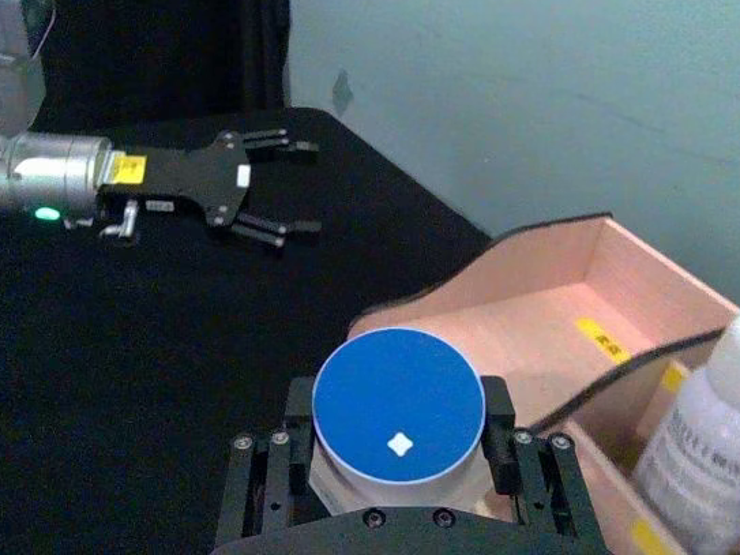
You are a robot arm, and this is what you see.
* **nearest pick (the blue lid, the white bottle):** The blue lid.
